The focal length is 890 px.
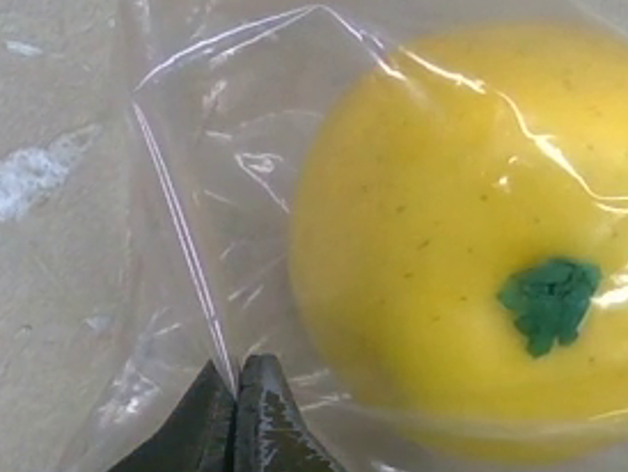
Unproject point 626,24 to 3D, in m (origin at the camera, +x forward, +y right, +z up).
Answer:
(0.220, 0.077, 0.052)

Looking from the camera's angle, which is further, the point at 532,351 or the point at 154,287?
the point at 154,287

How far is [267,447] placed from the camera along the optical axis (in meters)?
0.102

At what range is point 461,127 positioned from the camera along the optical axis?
0.144 m

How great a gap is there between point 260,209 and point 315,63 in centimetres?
3.5

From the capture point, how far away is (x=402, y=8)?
0.679 ft

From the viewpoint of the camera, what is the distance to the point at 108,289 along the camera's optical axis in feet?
0.620

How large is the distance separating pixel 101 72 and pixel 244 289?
0.184ft

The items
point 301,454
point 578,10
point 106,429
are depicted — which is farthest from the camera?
point 578,10

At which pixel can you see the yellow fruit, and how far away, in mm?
(519, 241), 141 mm

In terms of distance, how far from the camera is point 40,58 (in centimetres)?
18.8

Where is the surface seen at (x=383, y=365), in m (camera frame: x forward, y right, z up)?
(0.154, 0.012, -0.022)

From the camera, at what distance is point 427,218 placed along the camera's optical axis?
14.4cm

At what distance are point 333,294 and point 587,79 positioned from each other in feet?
0.185

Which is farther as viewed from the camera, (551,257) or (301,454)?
(551,257)

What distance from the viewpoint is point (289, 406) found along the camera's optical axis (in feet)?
0.391

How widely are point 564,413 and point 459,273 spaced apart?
1.20 inches

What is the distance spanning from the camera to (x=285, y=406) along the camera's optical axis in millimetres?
118
